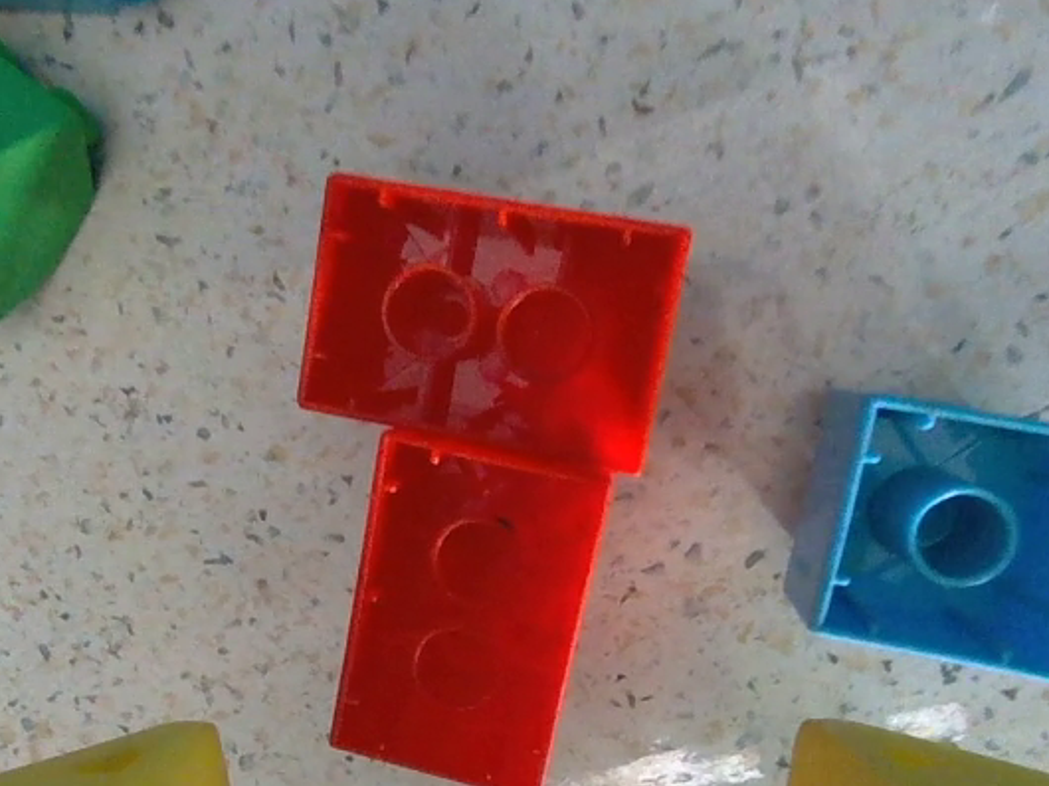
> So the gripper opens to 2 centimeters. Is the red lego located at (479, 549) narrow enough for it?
nope
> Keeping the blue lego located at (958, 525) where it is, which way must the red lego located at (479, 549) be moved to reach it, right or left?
right
